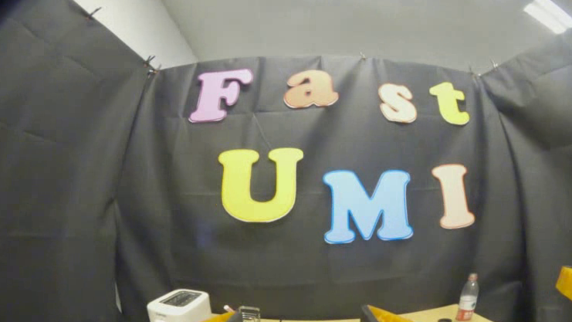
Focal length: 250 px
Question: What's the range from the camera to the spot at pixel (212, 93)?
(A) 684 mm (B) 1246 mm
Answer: B

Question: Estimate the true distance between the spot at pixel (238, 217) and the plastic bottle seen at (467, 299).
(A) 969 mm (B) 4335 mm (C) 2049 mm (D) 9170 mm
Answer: A

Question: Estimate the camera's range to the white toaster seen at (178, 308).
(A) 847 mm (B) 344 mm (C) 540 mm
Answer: C

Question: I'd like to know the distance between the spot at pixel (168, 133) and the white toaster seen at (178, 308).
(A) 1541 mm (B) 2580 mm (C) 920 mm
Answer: C

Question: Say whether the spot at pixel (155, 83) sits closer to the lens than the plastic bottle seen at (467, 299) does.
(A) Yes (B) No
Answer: B

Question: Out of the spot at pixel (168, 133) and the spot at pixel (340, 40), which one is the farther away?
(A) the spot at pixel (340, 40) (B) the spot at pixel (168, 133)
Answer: A

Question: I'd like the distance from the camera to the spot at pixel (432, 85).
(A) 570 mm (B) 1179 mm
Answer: B

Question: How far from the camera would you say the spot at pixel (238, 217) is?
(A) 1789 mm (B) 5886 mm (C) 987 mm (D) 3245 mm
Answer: C

